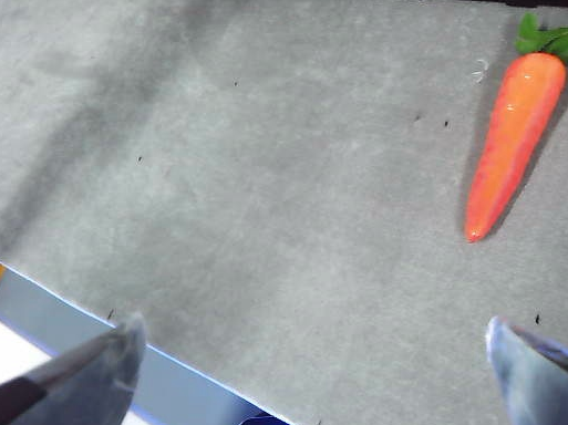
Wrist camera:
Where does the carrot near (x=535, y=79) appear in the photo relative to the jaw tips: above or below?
Above
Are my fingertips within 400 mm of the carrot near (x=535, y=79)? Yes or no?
Yes
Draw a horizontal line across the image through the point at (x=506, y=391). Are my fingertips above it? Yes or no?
Yes
